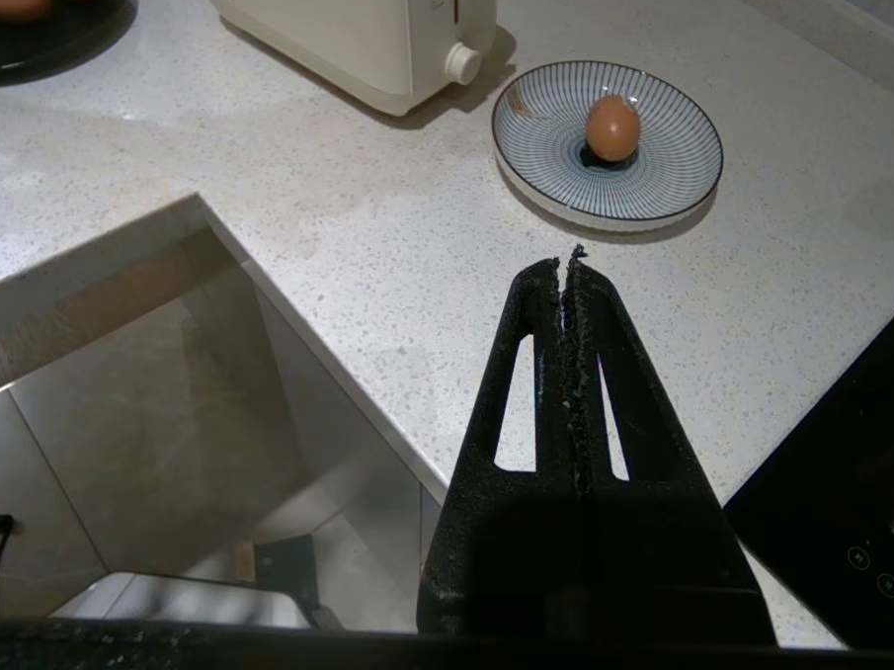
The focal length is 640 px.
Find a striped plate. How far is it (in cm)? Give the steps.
Location: (629, 197)
Opposite edges: (494, 109), (716, 183)
Span in pixels = √((716 − 494)² + (183 − 109)²) = 234 px
Physical span ≈ 18.0 cm
Distance = focal length × physical span ÷ span in pixels = 640 × 18.0 ÷ 234 = 49.2 cm
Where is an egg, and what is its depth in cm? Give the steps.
Location: (611, 129)
Opposite edges: (606, 160), (619, 96)
Span in pixels = √((619 − 606)² + (160 − 96)²) = 65 px
Physical span ≈ 4.9 cm
Distance = focal length × physical span ÷ span in pixels = 640 × 4.9 ÷ 65 = 48.2 cm
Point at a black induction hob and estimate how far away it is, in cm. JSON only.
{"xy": [888, 515], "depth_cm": 36.4}
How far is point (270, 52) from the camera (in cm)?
54.9
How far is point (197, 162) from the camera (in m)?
0.469
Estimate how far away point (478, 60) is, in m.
0.496
